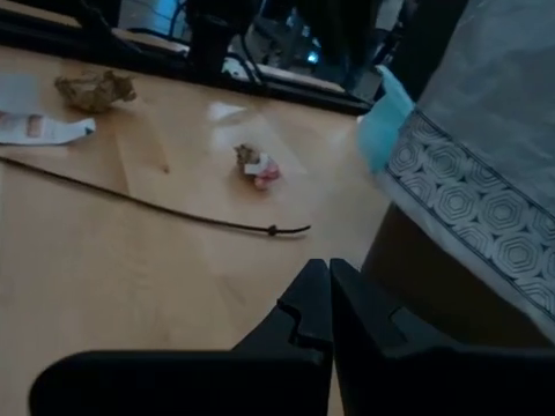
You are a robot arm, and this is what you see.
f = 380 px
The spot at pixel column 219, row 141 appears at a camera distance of 44 cm.
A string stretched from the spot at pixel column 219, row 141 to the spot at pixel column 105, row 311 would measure 26 cm.
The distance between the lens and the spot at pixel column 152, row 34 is 62 cm.
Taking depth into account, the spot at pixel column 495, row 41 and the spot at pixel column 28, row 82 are 34 cm apart.
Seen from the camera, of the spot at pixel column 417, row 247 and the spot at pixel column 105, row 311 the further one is the spot at pixel column 417, row 247.
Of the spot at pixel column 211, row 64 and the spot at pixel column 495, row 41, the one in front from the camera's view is the spot at pixel column 495, row 41.
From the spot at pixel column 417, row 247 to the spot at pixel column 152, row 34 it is 57 cm.
